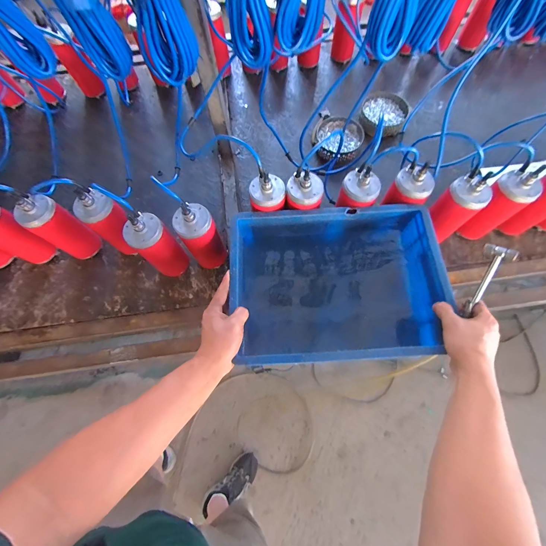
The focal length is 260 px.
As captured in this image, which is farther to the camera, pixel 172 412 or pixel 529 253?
pixel 529 253

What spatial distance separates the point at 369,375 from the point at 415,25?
121.1cm

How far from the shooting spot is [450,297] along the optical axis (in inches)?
18.76

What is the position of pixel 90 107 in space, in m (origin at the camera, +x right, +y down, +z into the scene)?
(-0.572, -0.520, 0.830)

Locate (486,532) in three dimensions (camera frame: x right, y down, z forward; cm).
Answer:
(20.2, 24.5, 25.1)

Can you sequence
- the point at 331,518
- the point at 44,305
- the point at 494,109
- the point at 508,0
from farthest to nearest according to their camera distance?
the point at 331,518
the point at 494,109
the point at 44,305
the point at 508,0

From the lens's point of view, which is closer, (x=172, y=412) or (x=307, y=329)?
(x=172, y=412)

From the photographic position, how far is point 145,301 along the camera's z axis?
0.625m

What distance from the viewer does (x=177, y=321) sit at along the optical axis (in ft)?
1.999

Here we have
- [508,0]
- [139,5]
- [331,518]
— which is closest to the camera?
[139,5]

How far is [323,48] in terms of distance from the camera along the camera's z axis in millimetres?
913

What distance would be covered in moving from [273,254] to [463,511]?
20.15 inches

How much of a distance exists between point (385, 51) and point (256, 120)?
1.679ft

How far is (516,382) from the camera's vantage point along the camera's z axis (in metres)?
1.255

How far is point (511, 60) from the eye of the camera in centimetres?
88.7

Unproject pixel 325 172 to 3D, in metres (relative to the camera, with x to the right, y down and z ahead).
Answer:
(0.133, -0.254, 0.668)

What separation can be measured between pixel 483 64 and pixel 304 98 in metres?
0.604

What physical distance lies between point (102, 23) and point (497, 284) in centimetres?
91.0

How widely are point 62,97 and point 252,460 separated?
1.519 metres

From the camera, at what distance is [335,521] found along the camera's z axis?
42.01 inches

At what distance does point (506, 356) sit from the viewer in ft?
4.246

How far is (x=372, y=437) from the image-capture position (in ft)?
3.821

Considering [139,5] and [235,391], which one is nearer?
[139,5]
